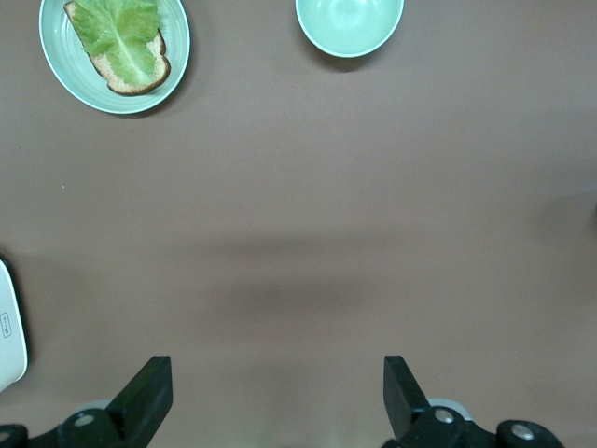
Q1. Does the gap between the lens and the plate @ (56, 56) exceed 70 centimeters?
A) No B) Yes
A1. A

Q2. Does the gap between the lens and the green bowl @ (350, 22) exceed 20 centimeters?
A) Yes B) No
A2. A

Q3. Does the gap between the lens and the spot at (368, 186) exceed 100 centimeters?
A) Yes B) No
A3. B

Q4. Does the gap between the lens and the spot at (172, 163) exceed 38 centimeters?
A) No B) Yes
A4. B

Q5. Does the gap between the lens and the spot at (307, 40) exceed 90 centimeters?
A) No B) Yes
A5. A

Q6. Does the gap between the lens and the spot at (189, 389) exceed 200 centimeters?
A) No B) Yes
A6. A

